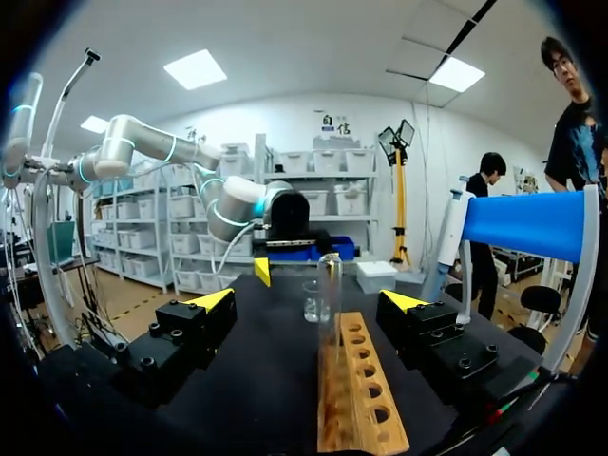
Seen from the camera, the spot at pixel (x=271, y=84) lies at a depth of 82.5 in.
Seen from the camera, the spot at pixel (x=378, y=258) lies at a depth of 75.8 in.
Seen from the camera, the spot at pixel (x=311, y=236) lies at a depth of 13.9 in.
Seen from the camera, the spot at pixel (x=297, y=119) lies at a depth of 93.2 in.
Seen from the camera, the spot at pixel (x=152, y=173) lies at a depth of 77.4 in.
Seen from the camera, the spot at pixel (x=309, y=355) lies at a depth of 11.5 in.
